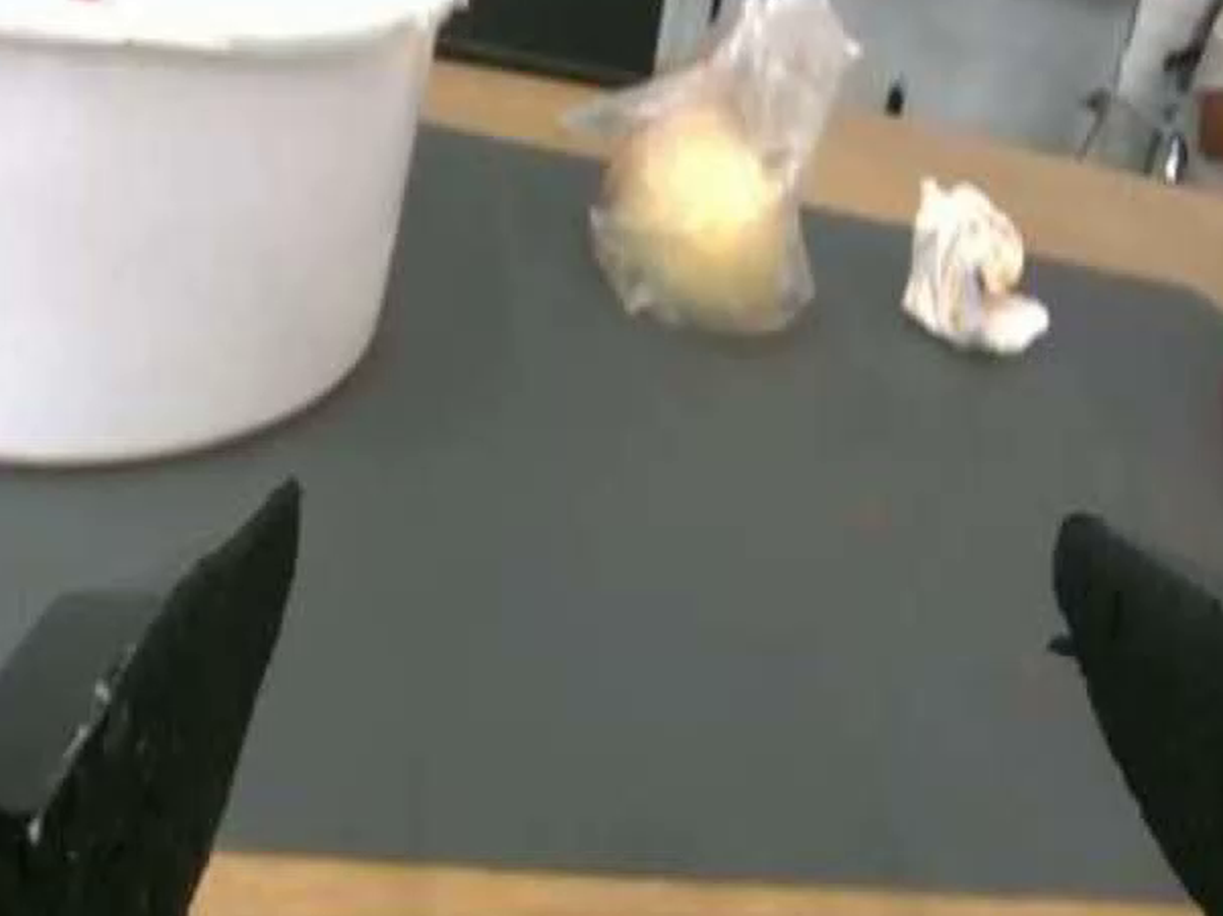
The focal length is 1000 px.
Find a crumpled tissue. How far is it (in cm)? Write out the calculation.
Location: (963, 269)
Endpoints: (969, 348), (992, 202)
Size in the image = sqrt((992 - 969)^2 + (348 - 202)^2) = 148 px
Real size: about 6.3 cm
Distance from the camera = focal length * real size / size in the image = 1000 * 6.3 / 148 = 42.6 cm
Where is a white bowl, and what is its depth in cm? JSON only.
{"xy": [31, 216], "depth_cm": 20.7}
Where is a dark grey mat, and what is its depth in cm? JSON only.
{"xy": [602, 626], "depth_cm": 25.2}
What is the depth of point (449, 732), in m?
0.21
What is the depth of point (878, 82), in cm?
331.0
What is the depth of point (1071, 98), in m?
3.47
